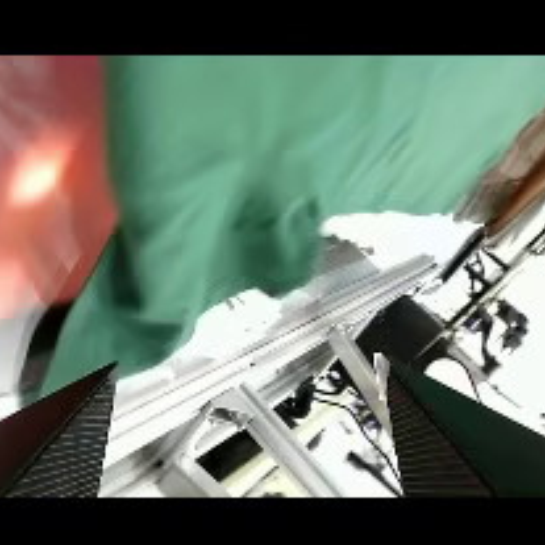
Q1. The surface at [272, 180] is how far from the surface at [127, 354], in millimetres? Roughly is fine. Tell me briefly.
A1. Roughly 129 millimetres.

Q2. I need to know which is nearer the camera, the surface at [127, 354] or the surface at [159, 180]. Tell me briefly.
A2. Going with the surface at [159, 180].

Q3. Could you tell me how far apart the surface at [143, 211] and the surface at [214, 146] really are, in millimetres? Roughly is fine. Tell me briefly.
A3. approx 40 millimetres

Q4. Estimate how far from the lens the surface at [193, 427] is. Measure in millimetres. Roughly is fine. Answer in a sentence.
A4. That's 520 millimetres.

